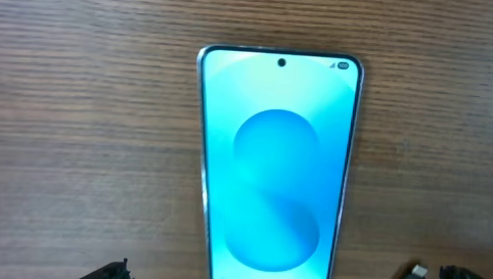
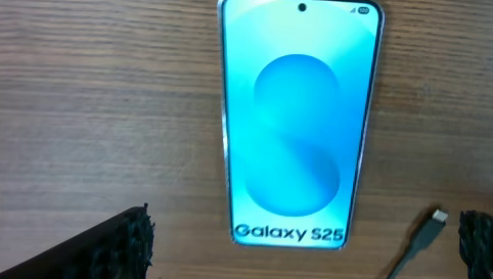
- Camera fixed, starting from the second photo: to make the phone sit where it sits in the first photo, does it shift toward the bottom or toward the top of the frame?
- Toward the bottom
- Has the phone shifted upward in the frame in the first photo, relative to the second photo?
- No
